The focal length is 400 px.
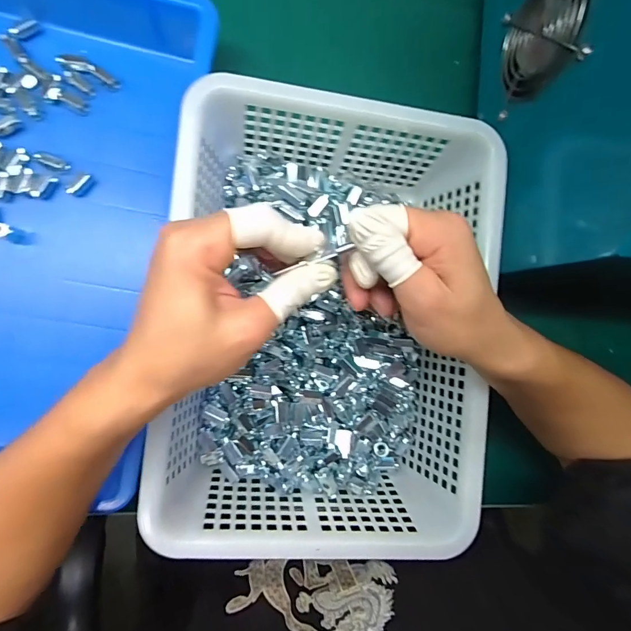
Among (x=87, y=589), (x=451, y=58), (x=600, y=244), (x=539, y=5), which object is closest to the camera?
(x=600, y=244)

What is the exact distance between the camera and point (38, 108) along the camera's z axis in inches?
12.28

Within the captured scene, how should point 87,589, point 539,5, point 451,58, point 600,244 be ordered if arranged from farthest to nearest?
point 87,589 > point 451,58 > point 539,5 > point 600,244

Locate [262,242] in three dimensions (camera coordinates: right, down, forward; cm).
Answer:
(-2.6, -3.6, 19.3)

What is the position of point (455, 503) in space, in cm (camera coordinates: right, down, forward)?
(10.4, 13.9, 30.2)

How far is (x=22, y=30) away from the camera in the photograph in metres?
0.305

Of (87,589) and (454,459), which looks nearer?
(454,459)

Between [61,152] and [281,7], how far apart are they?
295 millimetres

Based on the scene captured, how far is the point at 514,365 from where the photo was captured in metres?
0.235

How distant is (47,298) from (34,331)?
31mm

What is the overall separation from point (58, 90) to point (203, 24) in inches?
5.19

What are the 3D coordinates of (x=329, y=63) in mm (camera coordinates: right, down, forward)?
(16, -288, 450)

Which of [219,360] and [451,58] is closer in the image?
[219,360]

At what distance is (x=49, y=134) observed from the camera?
31.3 cm

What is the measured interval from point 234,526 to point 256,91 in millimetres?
301

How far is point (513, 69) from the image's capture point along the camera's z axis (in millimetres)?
316

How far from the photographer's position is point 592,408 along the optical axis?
0.297 metres

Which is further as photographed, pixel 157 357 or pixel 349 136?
pixel 349 136

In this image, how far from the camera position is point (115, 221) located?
0.329 m

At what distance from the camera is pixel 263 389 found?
0.314 m

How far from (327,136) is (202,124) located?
0.310 feet

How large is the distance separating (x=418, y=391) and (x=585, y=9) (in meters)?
0.288

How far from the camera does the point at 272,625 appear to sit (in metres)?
0.270
